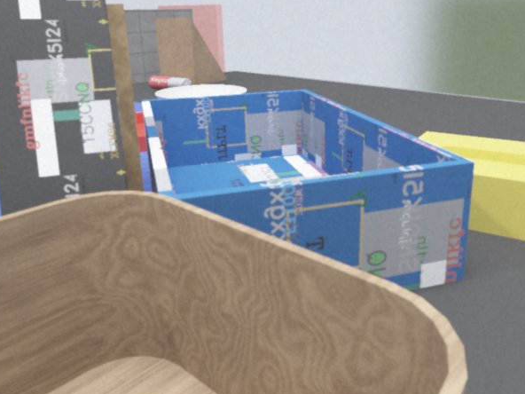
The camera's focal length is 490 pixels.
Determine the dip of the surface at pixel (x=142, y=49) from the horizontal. Approx. 90°
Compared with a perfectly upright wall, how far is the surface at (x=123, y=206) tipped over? Approx. 0°
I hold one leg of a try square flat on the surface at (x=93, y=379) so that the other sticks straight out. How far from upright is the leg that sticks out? Approx. 0°
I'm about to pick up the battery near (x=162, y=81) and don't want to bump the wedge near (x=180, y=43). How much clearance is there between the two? Approx. 36 mm
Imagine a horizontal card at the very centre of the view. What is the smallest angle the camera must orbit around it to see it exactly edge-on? Approx. 21°
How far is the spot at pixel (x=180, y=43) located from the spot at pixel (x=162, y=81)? Approx. 79 mm
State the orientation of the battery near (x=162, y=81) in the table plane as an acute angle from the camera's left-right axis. Approx. 34°
